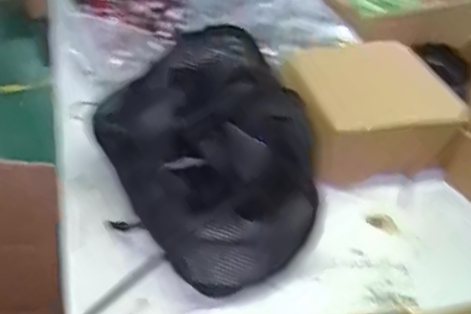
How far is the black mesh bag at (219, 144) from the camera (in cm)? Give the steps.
Edges: (152, 66), (291, 258)
Real size: about 20.8 cm
Size in pixels = sqrt((291 - 152)^2 + (258 - 66)^2) = 237 px
Focal length: about 590 px
Distance = focal length * real size / size in pixels = 590 * 20.8 / 237 = 51.8 cm
